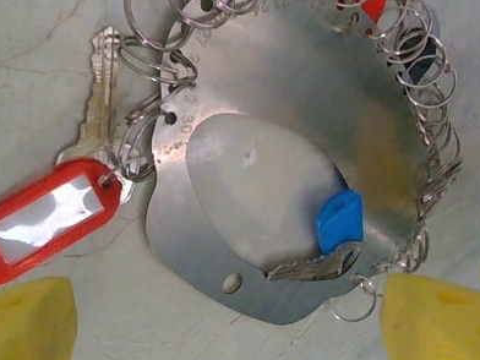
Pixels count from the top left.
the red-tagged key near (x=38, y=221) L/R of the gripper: Left.
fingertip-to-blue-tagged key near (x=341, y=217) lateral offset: 1.9 in to the right.
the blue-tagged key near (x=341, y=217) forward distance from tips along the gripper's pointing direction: 3.8 in.
